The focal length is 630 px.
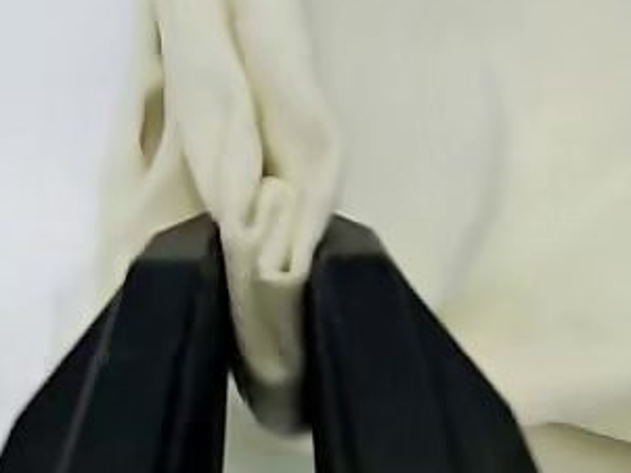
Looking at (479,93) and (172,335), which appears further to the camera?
(479,93)

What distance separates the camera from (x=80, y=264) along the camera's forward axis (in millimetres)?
119

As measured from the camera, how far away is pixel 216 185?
0.09m

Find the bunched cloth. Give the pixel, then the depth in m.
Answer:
(271, 208), 0.084 m

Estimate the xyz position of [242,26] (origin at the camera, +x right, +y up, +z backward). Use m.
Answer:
(-0.014, 0.040, -0.119)

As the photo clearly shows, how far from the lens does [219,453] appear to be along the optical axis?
0.07 metres

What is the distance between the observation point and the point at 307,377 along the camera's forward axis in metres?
0.08

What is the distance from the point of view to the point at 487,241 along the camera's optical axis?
0.14 metres

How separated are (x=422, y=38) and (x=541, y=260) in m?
0.07

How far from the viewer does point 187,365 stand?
6.3 centimetres

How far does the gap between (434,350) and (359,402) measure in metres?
0.01

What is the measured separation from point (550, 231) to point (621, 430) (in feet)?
0.15

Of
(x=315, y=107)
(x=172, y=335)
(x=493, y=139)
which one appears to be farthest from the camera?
(x=493, y=139)

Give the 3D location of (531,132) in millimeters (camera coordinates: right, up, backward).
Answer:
(58, 28, -170)

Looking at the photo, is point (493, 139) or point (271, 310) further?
point (493, 139)

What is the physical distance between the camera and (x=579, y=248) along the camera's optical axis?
150 millimetres

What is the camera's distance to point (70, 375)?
63 millimetres
